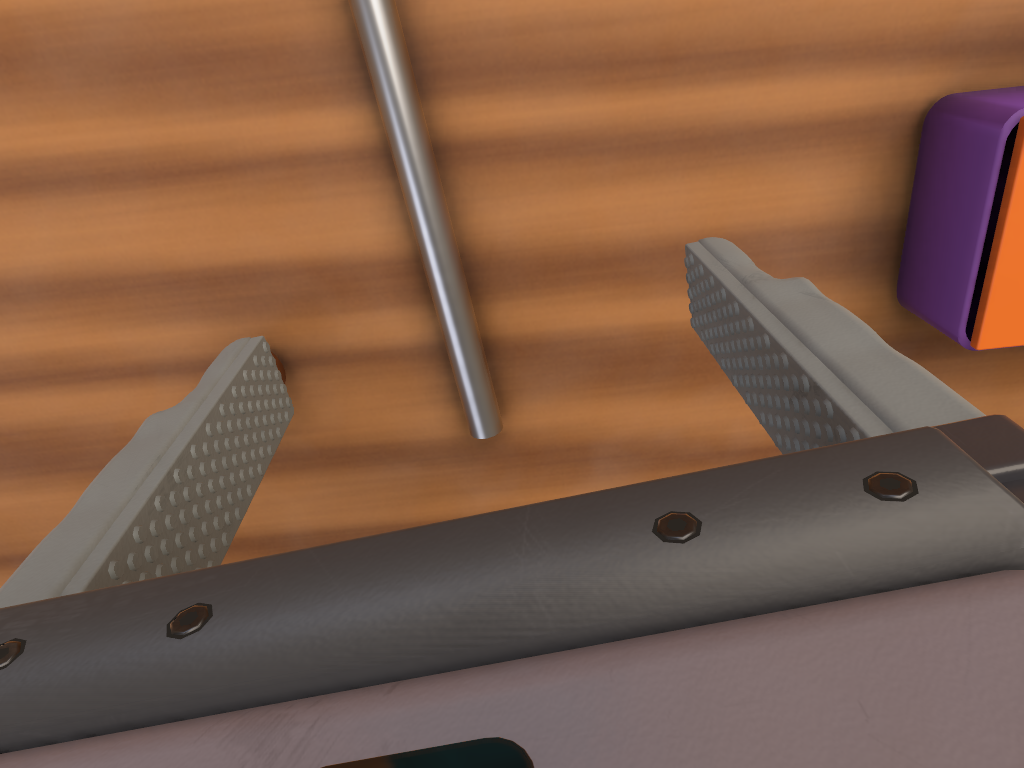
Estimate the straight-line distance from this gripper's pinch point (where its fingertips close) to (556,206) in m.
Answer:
0.123

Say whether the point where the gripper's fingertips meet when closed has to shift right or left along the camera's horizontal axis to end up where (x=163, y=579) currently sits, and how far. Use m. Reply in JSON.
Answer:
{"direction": "left", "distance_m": 0.031}

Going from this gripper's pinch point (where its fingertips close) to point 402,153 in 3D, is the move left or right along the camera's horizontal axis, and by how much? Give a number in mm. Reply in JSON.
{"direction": "left", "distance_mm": 33}

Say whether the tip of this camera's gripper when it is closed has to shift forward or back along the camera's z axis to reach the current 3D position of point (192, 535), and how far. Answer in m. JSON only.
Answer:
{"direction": "back", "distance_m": 0.056}

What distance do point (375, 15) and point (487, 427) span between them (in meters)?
0.170

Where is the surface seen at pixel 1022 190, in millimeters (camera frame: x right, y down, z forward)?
(174, -66, 238)

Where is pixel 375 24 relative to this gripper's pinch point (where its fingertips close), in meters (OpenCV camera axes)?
(-0.039, -0.111, 0.057)

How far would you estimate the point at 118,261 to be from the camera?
0.293 m

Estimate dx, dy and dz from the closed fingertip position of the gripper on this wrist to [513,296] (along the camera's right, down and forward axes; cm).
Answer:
(0.9, -2.4, 12.1)

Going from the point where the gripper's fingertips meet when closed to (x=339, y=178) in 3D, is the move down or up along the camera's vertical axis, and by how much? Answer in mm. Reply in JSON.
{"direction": "up", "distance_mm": 69}

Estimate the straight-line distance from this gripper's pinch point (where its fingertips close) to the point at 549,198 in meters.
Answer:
0.122

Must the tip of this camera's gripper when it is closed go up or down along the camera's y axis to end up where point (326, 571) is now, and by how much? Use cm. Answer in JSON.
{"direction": "down", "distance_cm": 3.4}

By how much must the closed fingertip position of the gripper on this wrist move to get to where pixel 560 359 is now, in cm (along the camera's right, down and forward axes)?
(3.1, 0.3, 13.6)

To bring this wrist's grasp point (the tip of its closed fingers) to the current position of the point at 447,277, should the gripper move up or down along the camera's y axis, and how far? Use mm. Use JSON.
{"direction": "up", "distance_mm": 30}

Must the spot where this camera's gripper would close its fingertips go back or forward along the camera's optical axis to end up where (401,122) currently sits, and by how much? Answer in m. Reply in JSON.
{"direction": "forward", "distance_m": 0.072}

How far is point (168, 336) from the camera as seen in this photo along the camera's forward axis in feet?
1.014

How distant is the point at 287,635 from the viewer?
6.7 centimetres

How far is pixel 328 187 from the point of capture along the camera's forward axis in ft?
0.926
